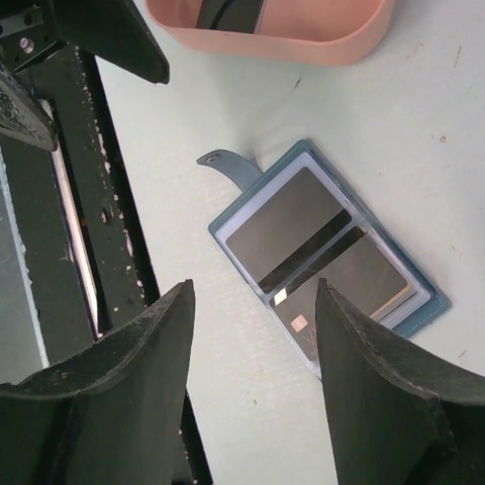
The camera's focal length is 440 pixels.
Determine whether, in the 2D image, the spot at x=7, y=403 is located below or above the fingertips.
below

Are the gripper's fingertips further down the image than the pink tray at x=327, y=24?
yes

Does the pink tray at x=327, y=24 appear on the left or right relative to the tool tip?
right

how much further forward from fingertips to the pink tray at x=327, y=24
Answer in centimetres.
~25.1cm

